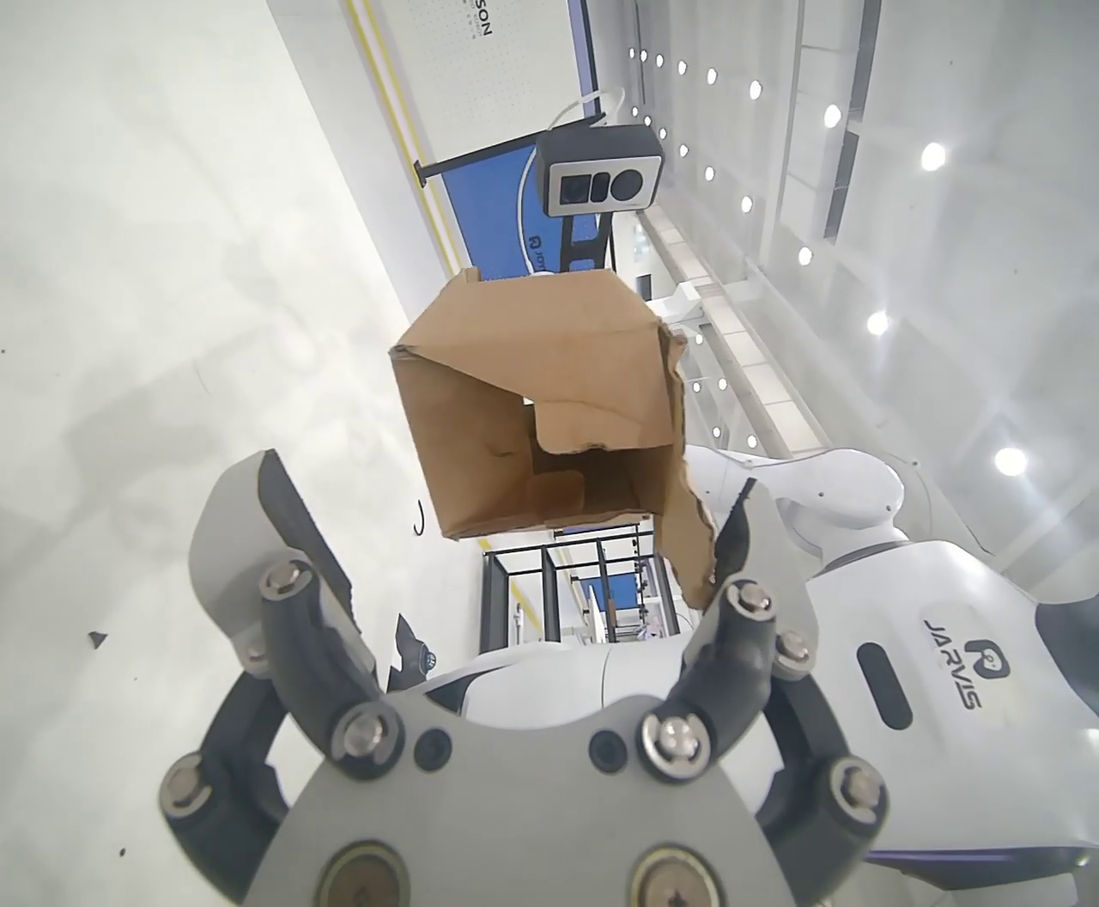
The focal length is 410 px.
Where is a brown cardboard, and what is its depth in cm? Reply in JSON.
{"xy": [635, 467], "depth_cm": 16.0}
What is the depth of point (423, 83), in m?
2.239
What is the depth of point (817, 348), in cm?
473.4
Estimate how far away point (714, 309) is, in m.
6.017
